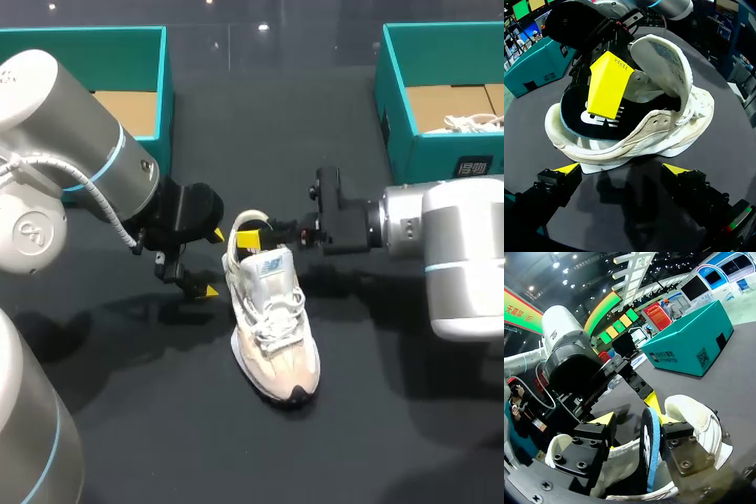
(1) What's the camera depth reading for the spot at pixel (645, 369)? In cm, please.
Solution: 71.4 centimetres
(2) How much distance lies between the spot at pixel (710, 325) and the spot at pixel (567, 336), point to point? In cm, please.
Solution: 37.2 centimetres
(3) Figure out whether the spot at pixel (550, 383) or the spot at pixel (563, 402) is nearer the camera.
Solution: The spot at pixel (550, 383)
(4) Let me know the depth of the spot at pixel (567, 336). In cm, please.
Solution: 17.1 centimetres
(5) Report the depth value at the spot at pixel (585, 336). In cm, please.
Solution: 20.0 centimetres
